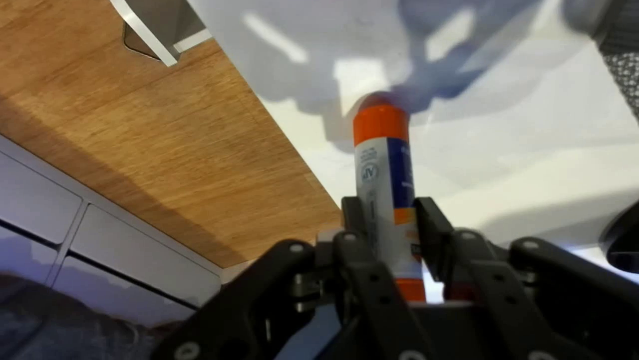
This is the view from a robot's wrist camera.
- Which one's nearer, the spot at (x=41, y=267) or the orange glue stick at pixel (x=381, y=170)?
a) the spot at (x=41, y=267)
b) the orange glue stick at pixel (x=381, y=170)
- b
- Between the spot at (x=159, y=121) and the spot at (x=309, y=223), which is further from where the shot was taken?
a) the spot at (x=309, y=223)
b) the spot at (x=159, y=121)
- a
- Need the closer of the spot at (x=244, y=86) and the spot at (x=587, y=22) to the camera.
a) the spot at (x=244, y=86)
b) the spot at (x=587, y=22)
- b
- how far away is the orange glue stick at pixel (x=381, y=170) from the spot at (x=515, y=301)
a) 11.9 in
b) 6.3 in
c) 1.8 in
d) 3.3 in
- d
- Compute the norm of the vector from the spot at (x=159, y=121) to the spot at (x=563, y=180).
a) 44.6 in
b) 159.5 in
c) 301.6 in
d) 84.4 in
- a
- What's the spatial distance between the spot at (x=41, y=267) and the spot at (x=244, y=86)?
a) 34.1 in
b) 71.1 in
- a
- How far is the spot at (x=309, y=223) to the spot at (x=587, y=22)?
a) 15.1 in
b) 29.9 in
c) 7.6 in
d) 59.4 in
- d
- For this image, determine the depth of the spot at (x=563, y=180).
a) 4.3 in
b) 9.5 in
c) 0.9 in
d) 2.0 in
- b
